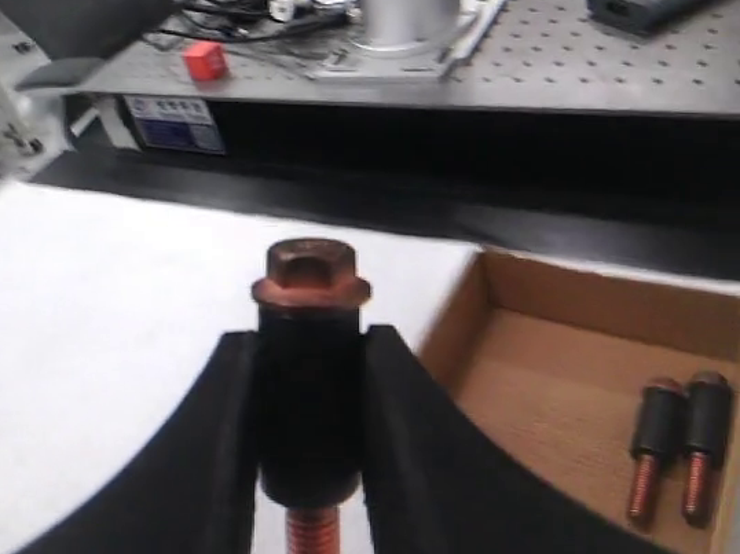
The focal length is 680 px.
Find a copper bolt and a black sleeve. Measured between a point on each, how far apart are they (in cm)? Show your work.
Copper bolt: pixel (312, 275), depth ≈ 10.7 cm
Black sleeve: pixel (310, 425), depth ≈ 10.6 cm
Gap across the image ≈ 2.3 cm
Depth gap = 10.7 - 10.6 = 0.1 cm
Distance = √(gap across the image² + depth gap²) = √(2.3² + 0.1²) = 2.3 cm
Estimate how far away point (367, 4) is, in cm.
59.1
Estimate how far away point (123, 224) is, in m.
0.604
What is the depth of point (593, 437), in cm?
33.6
